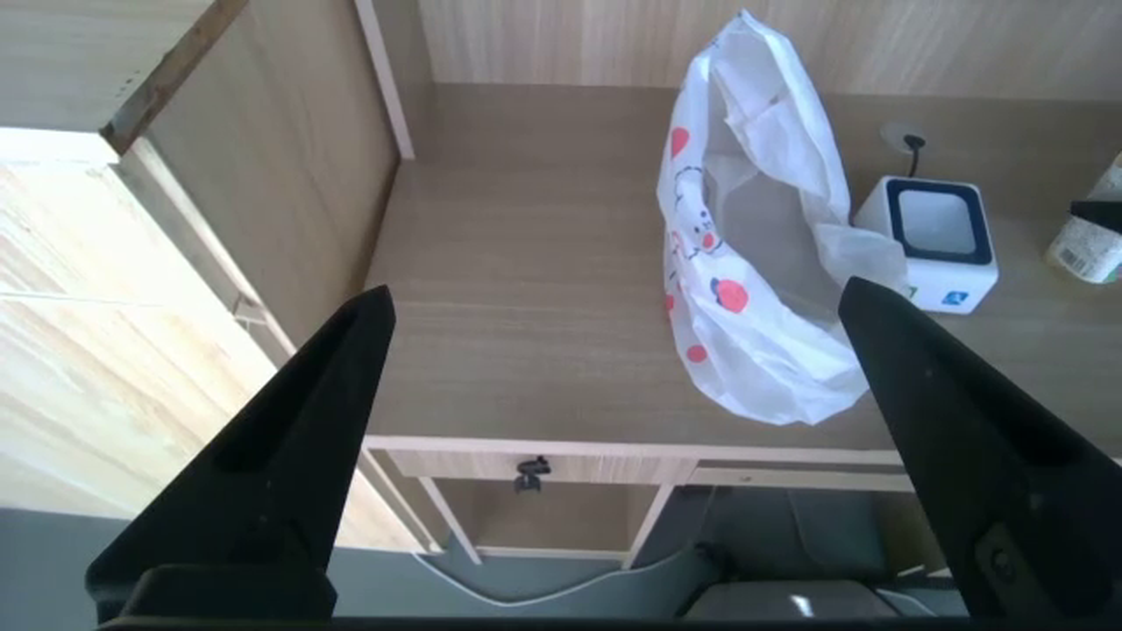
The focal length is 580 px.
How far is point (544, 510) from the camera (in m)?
1.02
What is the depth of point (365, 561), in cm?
107.9
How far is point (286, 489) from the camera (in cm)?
8.5
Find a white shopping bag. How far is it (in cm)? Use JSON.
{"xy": [754, 193], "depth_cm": 61.1}
